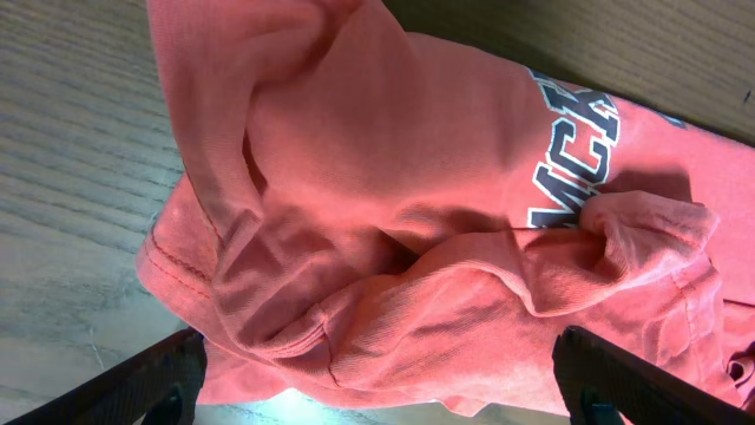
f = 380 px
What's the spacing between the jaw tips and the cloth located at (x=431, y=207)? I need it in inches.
Approximately 2.1 inches
